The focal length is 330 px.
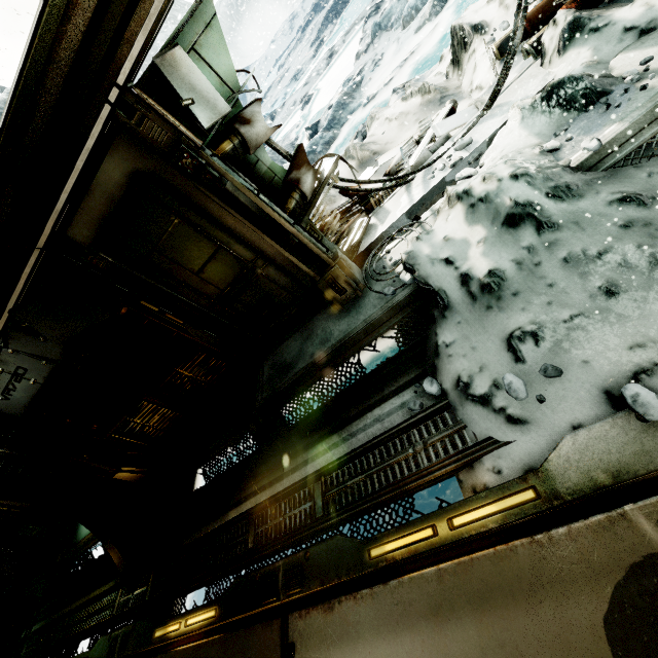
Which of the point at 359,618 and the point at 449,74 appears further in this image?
the point at 449,74

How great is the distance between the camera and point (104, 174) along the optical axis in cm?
302

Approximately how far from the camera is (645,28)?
2.62m

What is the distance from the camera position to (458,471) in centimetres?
252

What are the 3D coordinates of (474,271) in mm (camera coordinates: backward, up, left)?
(-2707, 470, -1197)

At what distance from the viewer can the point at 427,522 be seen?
2.45 meters

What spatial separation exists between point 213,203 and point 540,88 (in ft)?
11.2

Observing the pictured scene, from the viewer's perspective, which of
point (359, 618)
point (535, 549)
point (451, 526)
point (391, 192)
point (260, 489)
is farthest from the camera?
point (391, 192)

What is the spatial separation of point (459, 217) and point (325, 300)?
1899mm

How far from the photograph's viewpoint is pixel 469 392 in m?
2.59

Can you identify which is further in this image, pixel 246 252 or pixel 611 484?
pixel 246 252

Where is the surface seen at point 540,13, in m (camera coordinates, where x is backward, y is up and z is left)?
(-3.85, 3.69, -2.47)

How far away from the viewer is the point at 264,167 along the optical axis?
362 cm

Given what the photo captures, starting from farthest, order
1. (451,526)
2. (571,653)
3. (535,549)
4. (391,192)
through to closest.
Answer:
1. (391,192)
2. (451,526)
3. (535,549)
4. (571,653)

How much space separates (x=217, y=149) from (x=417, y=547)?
151 inches

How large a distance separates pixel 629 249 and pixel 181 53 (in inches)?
152

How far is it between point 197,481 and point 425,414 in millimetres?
5862

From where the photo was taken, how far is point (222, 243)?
363 cm

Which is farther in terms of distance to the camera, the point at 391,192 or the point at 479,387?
the point at 391,192

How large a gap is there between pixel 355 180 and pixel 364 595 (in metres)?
4.20

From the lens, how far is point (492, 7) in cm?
489

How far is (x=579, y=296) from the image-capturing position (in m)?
2.29

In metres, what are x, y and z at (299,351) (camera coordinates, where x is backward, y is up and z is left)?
(-4.13, -0.28, 0.37)
